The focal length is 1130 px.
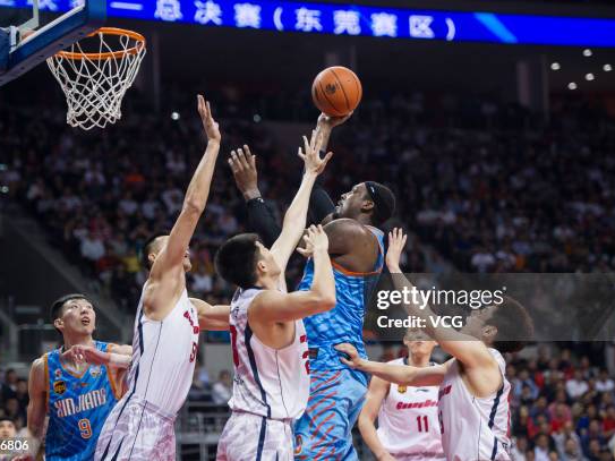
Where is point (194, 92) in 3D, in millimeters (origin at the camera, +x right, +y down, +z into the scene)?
(-2693, -3286, 26751)

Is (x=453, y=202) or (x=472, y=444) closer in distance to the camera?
(x=472, y=444)

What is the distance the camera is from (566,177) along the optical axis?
2367 cm

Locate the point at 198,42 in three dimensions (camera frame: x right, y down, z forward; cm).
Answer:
(-233, -403, 2414)

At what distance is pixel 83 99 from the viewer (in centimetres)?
829

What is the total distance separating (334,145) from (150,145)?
4.29m

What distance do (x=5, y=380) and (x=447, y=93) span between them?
19585 millimetres

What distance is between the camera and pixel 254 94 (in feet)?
94.6

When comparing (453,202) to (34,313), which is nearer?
(34,313)

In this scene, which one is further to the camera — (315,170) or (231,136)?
(231,136)

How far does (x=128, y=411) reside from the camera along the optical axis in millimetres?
5355

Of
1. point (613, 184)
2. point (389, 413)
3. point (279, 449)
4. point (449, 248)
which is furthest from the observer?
point (613, 184)

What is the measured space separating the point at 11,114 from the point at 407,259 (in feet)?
25.0

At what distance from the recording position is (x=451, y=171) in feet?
75.3

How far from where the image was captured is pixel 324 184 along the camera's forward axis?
22.2 metres

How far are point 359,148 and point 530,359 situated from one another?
8.14m

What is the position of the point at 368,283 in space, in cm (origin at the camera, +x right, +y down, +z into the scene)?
(34, 30, 628)

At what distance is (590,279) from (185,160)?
10.5 metres

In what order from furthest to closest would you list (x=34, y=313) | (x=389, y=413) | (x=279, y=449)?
(x=34, y=313)
(x=389, y=413)
(x=279, y=449)

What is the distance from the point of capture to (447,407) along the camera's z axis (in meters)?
6.02

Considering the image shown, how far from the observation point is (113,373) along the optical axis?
692cm

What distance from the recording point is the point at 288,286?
52.6 feet

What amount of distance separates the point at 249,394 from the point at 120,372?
74.4 inches
